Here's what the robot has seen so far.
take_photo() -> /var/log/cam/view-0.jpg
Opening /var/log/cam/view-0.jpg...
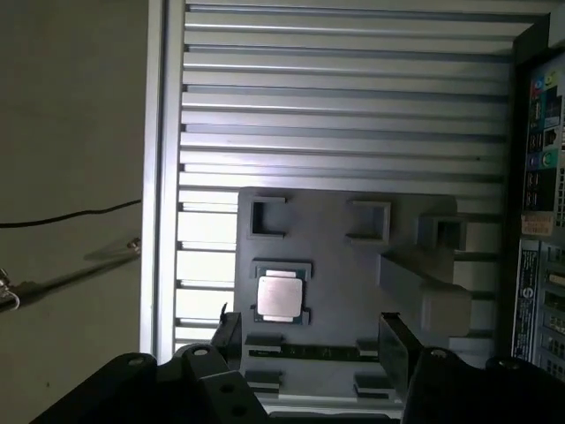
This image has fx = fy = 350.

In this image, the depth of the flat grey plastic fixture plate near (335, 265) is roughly 35 centimetres.
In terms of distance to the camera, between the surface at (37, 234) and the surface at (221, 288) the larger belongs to the surface at (37, 234).
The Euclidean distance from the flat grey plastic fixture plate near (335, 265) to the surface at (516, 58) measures 26 centimetres.
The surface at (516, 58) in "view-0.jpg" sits 33 centimetres from the camera.
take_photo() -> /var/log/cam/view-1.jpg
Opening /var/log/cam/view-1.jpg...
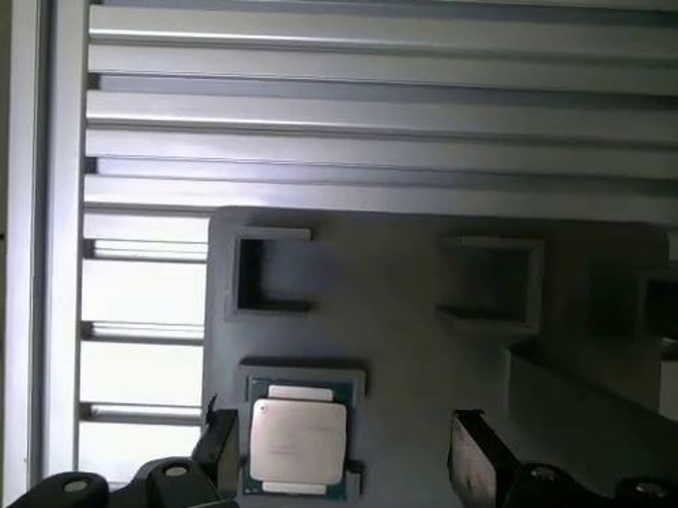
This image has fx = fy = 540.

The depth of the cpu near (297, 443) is 24 centimetres.
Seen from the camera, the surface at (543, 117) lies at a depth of 26 centimetres.
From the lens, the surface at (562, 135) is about 26 centimetres away.
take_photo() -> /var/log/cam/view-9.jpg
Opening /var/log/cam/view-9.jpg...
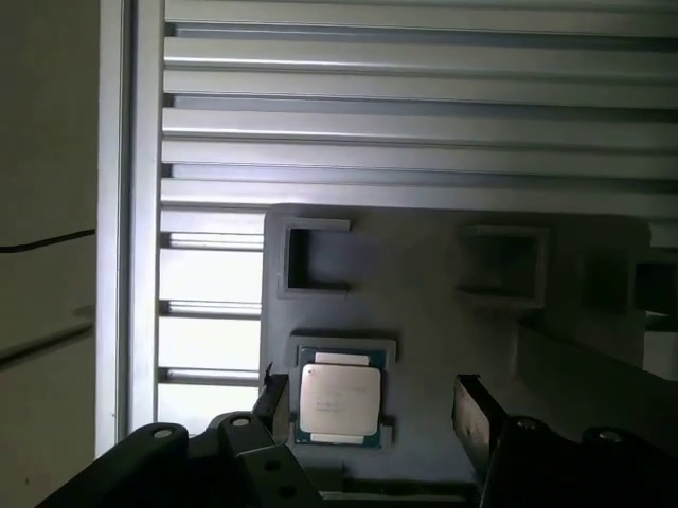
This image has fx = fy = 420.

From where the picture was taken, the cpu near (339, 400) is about 22 centimetres away.
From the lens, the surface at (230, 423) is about 11 centimetres away.
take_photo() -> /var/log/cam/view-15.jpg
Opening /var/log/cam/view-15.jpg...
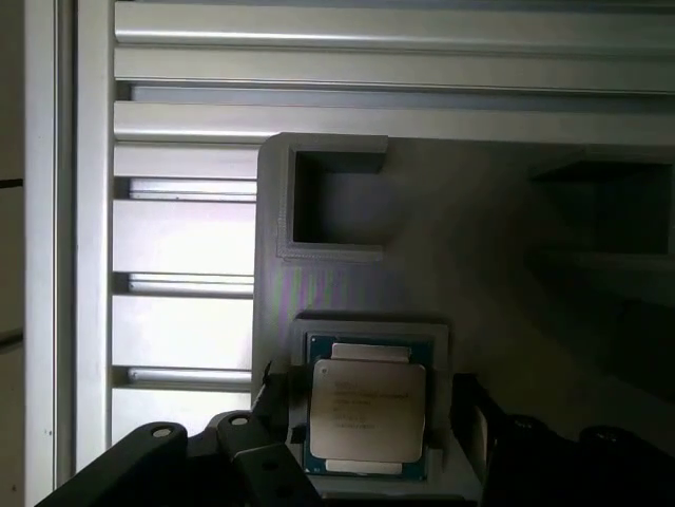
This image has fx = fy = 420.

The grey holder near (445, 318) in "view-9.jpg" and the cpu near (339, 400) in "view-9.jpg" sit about 7 centimetres from each other.
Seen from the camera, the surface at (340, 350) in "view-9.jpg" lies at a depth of 22 centimetres.
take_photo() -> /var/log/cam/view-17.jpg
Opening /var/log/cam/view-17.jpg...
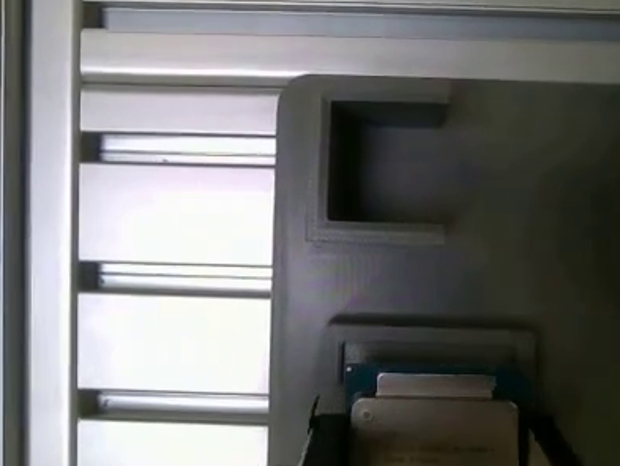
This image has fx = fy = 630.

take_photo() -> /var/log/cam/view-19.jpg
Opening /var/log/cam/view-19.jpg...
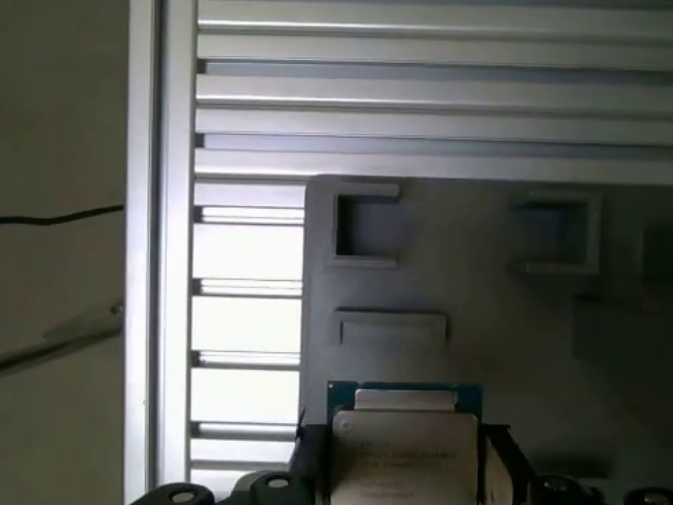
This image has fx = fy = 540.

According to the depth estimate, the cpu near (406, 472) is 15 centimetres from the camera.
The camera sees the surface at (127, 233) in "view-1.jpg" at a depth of 25 centimetres.
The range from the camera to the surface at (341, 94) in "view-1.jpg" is 26 centimetres.
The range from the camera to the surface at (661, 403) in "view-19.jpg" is 28 centimetres.
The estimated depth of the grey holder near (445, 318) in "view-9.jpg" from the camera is 23 centimetres.
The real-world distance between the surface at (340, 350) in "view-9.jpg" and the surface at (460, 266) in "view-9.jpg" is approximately 8 centimetres.
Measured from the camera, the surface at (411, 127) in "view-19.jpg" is 29 centimetres away.
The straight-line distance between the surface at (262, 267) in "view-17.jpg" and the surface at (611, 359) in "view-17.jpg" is 11 centimetres.
